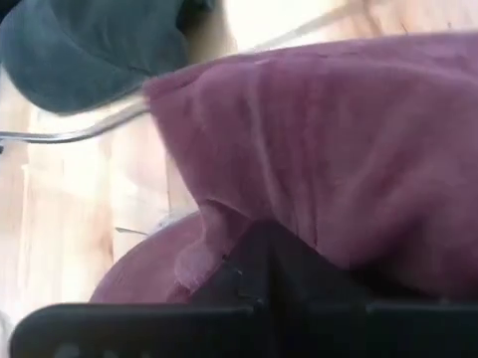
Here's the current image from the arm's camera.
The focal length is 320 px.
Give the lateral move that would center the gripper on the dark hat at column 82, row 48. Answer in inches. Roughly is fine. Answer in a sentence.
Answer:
Taken left-right from the claw, the dark hat at column 82, row 48 is located 4 in left.
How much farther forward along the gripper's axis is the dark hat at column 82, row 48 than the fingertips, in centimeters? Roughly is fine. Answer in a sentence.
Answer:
The along-axis distance from the fingertips to the dark hat at column 82, row 48 works out to 14 cm.
